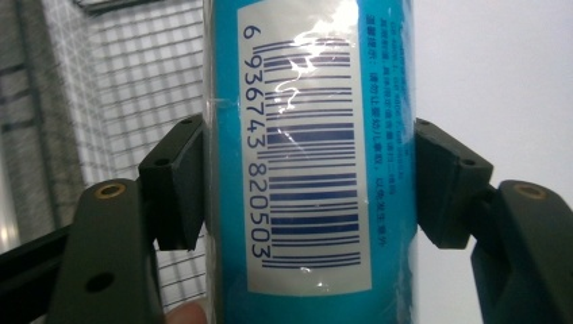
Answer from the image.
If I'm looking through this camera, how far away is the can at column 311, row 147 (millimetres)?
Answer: 70 mm
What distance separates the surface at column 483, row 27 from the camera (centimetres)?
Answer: 25.5 cm
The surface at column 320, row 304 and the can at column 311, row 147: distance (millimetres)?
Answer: 37 mm
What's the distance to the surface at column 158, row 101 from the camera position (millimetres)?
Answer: 270 mm
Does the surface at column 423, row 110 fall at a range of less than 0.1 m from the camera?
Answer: No
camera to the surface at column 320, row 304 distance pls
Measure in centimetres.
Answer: 6.9 cm
